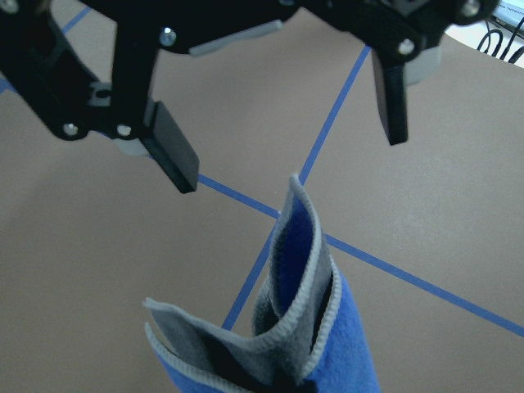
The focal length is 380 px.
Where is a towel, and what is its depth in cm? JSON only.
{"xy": [306, 345], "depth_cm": 14.3}
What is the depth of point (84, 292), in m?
0.382
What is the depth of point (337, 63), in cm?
55.4
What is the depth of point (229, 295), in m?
0.393
